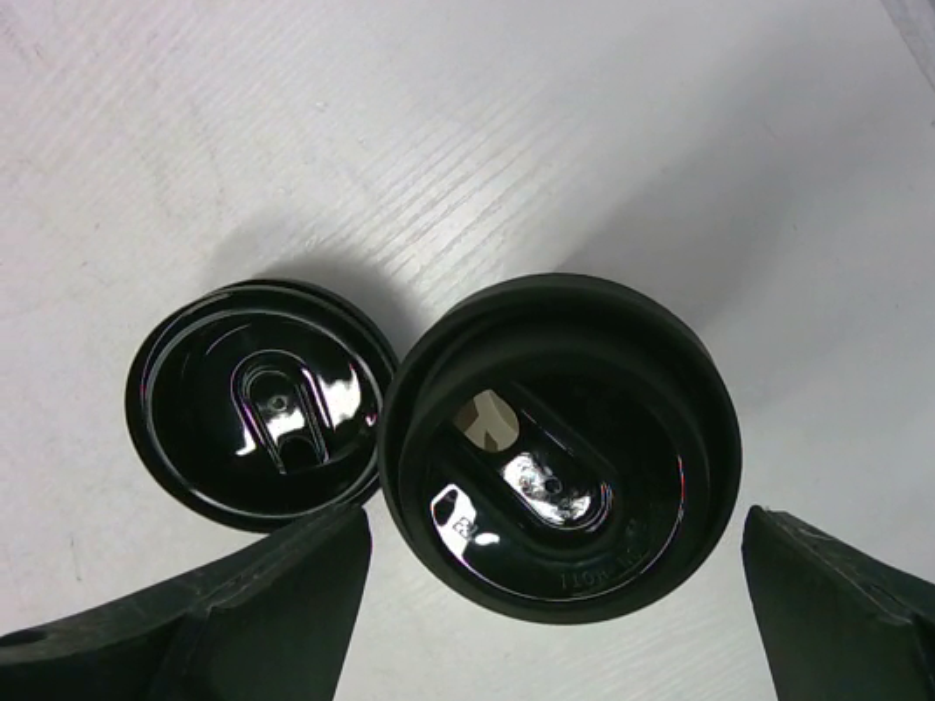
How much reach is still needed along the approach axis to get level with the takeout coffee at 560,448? 0.011m
